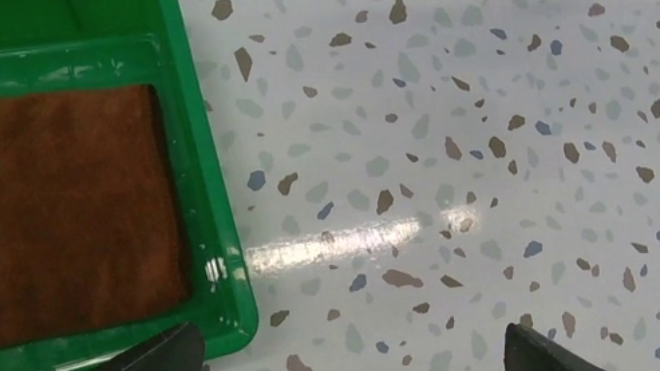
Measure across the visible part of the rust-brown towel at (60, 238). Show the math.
True size ≈ 15.2 cm
Opposite edges: (48, 94), (68, 334)
Size in pixels = √((68 − 48)² + (334 − 94)²) = 241 px
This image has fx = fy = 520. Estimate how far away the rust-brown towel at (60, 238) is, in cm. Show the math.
Depth = focal length × true size ÷ size in pixels = 520 × 15.2 ÷ 241 = 32.8 cm
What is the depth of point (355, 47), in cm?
41.3
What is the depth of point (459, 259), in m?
0.405
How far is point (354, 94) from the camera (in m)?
0.405
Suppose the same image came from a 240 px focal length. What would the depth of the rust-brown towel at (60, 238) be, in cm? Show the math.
Depth = focal length × true size ÷ size in pixels = 240 × 15.2 ÷ 241 = 15.1 cm
